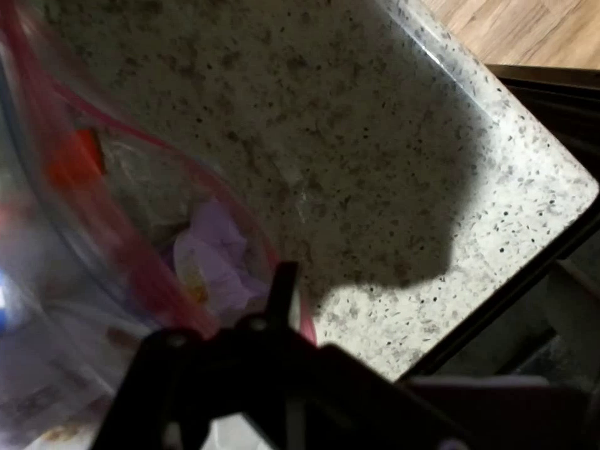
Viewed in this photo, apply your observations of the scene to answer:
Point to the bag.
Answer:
(88, 250)

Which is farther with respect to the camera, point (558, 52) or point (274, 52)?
point (558, 52)

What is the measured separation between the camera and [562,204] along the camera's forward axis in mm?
235

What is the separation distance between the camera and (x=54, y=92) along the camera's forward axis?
9.07 inches

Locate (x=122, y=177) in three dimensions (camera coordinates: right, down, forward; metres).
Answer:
(-0.091, -0.024, 0.246)

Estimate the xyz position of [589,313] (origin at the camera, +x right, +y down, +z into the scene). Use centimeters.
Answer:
(8.3, 2.5, 12.6)

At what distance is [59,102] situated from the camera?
0.232 m

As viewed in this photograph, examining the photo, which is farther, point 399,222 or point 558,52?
point 558,52

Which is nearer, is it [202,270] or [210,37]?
[210,37]

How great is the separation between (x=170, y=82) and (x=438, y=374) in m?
0.211

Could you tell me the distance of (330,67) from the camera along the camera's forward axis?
221 millimetres

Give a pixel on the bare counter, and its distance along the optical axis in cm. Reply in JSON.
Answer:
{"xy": [338, 155], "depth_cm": 23.4}

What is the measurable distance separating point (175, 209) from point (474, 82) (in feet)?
0.542

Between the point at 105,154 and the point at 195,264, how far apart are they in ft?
0.236

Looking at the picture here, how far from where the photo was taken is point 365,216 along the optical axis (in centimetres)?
24.4

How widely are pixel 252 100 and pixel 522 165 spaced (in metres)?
0.142

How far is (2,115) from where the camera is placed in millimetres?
233

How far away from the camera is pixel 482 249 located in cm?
24.6

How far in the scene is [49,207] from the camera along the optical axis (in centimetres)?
23.7
